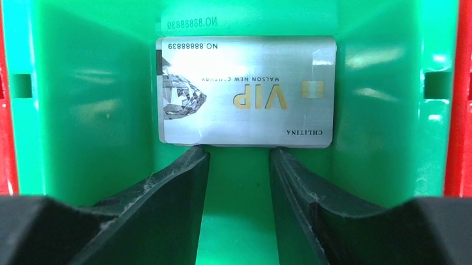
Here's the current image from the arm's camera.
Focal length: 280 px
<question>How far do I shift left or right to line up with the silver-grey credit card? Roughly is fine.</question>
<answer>Right: 4 millimetres</answer>
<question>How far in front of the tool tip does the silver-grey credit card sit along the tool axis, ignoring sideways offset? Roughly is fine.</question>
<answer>15 millimetres</answer>
